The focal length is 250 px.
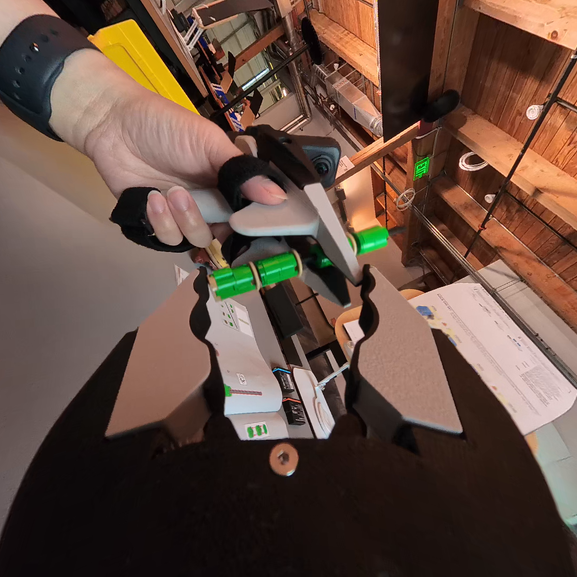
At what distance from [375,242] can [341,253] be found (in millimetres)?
32

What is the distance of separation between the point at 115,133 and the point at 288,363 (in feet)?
1.600

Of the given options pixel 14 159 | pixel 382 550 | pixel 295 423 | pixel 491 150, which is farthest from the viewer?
pixel 491 150

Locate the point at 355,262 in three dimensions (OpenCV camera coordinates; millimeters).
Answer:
(36, -14, 133)

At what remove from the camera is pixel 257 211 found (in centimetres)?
14.2

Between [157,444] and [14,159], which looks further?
[14,159]

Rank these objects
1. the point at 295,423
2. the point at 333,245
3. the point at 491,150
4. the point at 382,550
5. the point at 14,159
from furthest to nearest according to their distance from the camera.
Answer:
the point at 491,150
the point at 295,423
the point at 14,159
the point at 333,245
the point at 382,550

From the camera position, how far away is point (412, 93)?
9.674 ft

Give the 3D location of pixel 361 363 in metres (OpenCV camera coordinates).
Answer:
(0.022, 0.022, 0.075)

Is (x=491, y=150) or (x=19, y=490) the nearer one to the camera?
(x=19, y=490)

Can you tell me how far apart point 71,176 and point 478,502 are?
1.170 feet

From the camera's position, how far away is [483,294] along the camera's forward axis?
60.9 cm

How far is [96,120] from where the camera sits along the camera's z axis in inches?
5.75

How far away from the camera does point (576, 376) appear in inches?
126.22

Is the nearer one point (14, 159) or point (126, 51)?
point (14, 159)

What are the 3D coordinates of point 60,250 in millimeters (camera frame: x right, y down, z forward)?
(-180, -31, 197)

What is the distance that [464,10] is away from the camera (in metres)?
2.430

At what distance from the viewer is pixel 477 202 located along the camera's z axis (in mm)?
4012

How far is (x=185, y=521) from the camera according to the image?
0.043m

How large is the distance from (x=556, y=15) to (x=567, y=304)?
3.088 metres

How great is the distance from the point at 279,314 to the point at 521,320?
4606mm

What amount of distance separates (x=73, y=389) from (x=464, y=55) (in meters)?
4.361

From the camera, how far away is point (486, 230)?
386.9 cm
